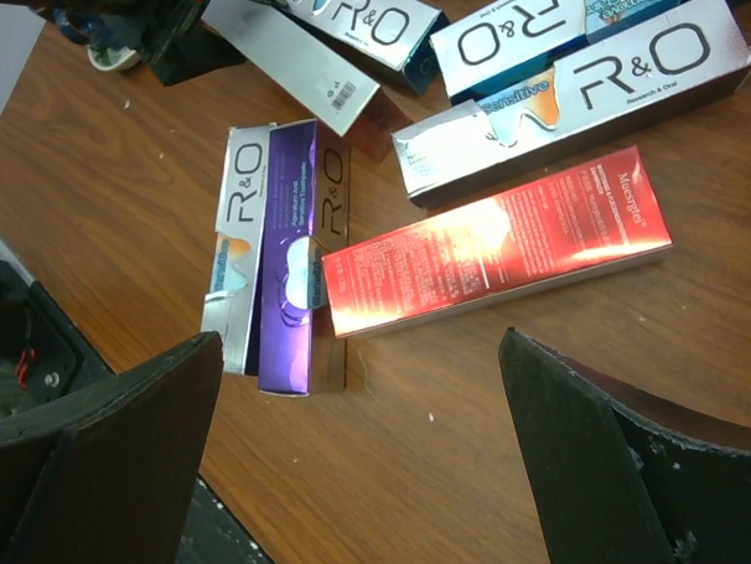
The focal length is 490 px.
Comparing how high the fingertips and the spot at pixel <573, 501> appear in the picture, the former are higher.
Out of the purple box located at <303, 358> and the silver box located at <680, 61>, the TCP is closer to the purple box.
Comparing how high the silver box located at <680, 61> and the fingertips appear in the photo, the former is higher.
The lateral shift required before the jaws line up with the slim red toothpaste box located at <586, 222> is 11.9 cm to the right.
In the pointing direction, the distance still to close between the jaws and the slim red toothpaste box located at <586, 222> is 10.6 cm.
